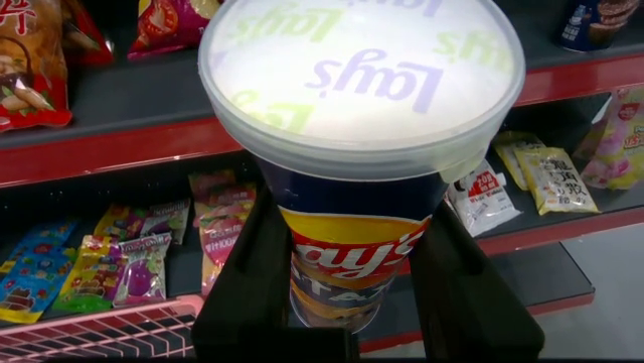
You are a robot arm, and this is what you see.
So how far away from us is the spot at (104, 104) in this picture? 14.6 inches
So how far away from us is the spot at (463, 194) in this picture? 28.6 inches
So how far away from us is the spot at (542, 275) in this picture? 41.0 inches
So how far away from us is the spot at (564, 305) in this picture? 40.2 inches
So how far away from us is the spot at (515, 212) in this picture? 28.6 inches
